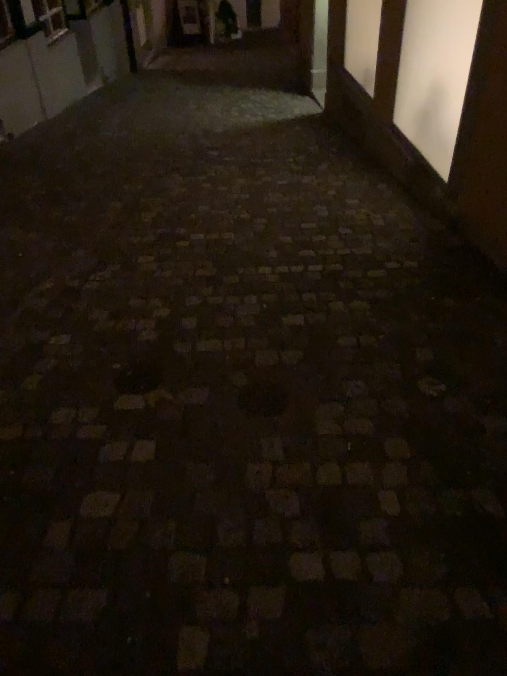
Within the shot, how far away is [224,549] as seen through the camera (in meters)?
1.41

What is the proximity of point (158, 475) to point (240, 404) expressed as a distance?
0.41 metres

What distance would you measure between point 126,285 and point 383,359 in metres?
1.33

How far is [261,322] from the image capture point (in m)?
2.39

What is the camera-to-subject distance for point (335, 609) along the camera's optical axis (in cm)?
126

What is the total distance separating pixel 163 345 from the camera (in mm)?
2262

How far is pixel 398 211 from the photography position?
3.55 meters

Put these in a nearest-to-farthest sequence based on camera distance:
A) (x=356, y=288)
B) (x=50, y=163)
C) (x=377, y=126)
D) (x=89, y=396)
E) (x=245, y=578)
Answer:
(x=245, y=578)
(x=89, y=396)
(x=356, y=288)
(x=377, y=126)
(x=50, y=163)

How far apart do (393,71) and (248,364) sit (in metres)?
3.02

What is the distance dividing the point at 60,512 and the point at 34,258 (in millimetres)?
1882

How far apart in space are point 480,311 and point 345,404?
0.87 m

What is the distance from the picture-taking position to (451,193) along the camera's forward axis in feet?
10.3

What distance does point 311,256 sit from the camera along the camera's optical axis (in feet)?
9.74

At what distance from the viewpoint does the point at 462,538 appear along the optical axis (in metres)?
1.41

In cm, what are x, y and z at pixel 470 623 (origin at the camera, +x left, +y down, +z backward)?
(-48, 65, -123)

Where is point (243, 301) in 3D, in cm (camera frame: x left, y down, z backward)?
(4, -14, -256)

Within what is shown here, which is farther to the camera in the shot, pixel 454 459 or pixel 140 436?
pixel 140 436

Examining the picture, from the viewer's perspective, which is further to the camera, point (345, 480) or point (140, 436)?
point (140, 436)

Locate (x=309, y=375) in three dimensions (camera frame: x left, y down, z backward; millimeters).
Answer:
(-209, 163, -2055)

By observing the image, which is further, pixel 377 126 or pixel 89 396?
pixel 377 126

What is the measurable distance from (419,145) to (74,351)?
259 cm

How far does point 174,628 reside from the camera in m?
1.25

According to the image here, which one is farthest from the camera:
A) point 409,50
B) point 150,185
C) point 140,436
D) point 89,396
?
point 150,185
